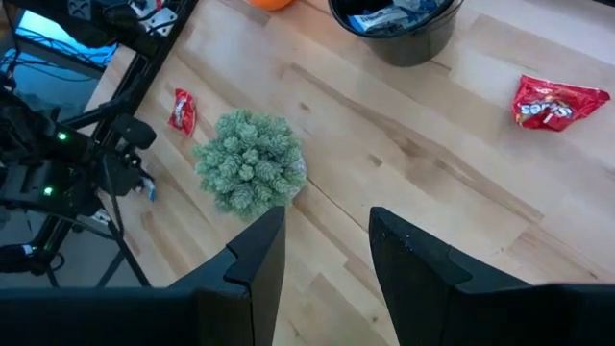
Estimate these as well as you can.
Which way is the shiny red candy wrapper at (552,104) from the gripper, left or right? Answer: Right.
How much more forward travel do the fingers need to be level with the shiny red candy wrapper at (552,104)? [cm] Answer: 23.3 centimeters.
